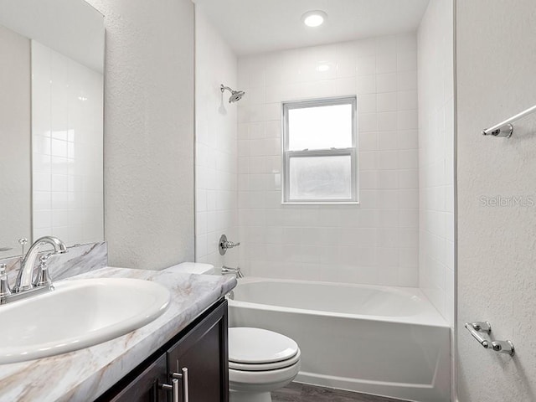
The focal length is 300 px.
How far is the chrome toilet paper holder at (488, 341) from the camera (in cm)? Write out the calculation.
Edge pixels: (471, 322), (511, 356)
True size ≈ 18.7 cm
Size in pixels = sqrt((511 - 471)^2 + (356 - 322)^2) = 52 px
Depth = focal length * true size / size in pixels = 300 * 18.7 / 52 = 107.9 cm
